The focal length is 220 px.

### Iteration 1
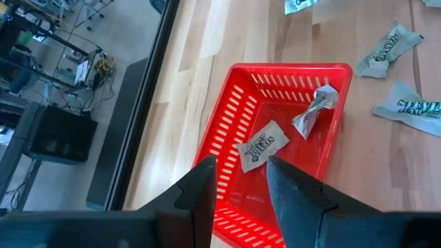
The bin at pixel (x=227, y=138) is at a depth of 0.23 m.

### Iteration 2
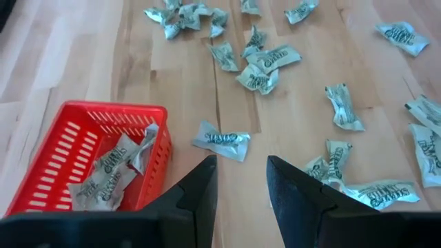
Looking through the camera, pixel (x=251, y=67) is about 0.27 m away.

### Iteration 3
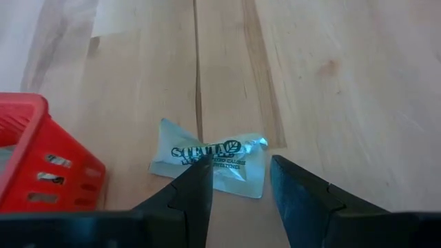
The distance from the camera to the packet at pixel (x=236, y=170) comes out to 0.11 m.
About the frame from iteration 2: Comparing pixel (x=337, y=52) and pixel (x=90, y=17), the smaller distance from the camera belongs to pixel (x=337, y=52).

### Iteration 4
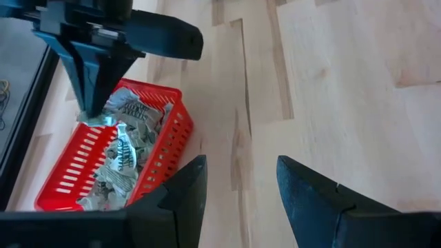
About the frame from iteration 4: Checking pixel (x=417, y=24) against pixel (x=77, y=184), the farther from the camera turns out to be pixel (x=77, y=184).
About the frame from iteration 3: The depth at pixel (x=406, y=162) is 0.10 m.
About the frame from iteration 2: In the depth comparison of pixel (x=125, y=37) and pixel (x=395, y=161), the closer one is pixel (x=395, y=161).
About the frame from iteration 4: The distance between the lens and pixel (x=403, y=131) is 0.18 m.
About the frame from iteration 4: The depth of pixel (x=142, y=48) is 0.15 m.
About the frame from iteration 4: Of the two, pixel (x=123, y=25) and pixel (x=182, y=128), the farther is pixel (x=182, y=128).
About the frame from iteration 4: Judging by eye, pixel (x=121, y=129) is 0.20 m from the camera.
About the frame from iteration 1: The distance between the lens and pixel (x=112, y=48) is 2.86 m.
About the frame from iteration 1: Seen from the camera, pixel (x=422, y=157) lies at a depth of 0.16 m.
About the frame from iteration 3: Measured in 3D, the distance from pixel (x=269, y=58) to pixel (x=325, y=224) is 0.10 m.
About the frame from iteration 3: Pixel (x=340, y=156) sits 0.11 m from the camera.
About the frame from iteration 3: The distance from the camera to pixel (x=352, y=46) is 0.13 m.
